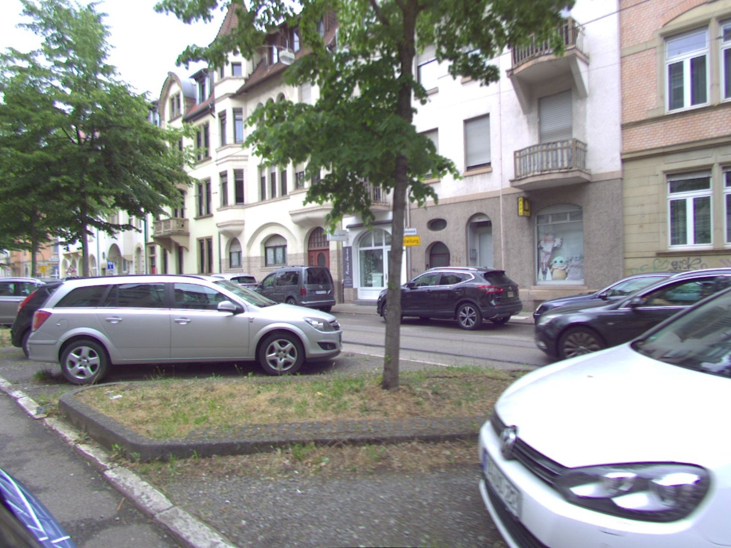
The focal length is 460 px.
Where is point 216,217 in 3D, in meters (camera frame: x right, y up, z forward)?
(-9.52, 3.56, 29.68)

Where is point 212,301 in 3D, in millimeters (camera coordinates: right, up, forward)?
(-2127, -368, 6472)

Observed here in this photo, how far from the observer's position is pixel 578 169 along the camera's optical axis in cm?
1259

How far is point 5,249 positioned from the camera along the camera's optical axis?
83.5 feet

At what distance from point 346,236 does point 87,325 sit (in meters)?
14.7

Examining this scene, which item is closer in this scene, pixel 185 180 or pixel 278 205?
pixel 185 180

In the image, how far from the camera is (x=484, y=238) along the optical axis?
55.8ft

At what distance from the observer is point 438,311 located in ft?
39.6

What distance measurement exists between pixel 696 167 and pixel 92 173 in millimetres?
15598

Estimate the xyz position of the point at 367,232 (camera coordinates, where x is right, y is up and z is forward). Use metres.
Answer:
(0.11, 1.79, 20.42)

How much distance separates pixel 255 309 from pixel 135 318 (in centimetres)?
160

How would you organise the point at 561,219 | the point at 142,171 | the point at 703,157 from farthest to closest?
the point at 561,219 → the point at 142,171 → the point at 703,157

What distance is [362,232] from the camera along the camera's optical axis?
66.9 feet

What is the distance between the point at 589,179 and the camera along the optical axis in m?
13.4

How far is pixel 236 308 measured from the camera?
6429mm

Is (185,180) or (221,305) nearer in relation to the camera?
(221,305)

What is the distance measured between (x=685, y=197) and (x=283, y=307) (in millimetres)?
11780

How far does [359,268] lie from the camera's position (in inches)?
818

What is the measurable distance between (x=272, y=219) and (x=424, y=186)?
69.5 ft

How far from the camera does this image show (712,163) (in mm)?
11473

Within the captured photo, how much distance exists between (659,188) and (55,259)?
63046 mm

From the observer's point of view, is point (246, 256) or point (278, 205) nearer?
point (278, 205)

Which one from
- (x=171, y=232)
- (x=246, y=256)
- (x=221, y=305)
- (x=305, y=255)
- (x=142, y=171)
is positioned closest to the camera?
(x=221, y=305)
